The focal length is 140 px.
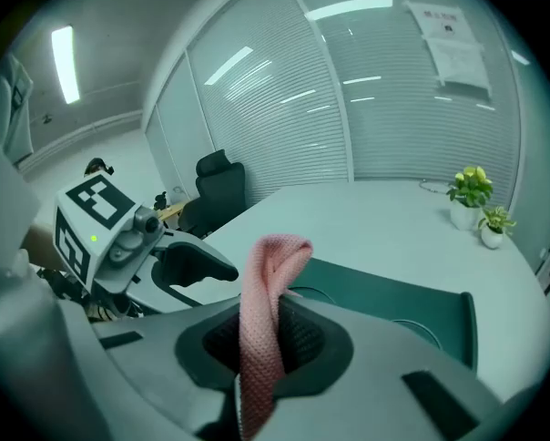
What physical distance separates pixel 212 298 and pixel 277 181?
0.848 m

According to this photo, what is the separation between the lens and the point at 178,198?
6.934 feet

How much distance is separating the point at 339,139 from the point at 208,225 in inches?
48.77

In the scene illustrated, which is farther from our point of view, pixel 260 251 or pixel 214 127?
pixel 214 127

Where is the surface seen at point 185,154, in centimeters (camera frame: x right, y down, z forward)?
(-107.1, -80.2, 139.0)

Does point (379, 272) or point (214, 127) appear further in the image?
point (214, 127)

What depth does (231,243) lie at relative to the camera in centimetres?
41.6

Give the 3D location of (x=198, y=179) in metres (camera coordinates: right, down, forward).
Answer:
(-0.677, -0.374, 1.112)

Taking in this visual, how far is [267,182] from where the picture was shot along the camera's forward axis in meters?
1.007

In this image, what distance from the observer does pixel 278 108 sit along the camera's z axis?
690 millimetres

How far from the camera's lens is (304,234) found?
0.365 meters

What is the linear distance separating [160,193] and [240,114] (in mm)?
2442

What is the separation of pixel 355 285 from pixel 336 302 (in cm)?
3.1

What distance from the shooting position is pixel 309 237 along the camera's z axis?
34.9 cm

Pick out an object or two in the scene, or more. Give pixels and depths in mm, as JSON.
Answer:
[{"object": "pink cloth", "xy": [271, 279], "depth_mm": 94}]

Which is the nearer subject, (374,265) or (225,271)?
(225,271)

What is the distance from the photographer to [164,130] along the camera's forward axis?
137.5cm

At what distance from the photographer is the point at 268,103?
695 mm
